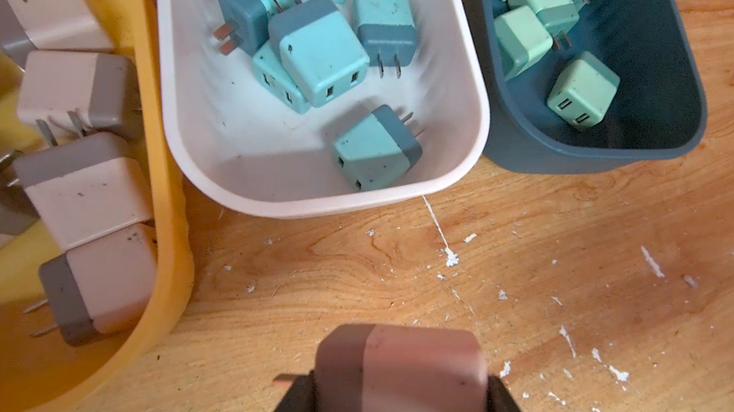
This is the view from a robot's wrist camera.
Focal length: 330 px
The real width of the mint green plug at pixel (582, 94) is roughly 4.5 centimeters.
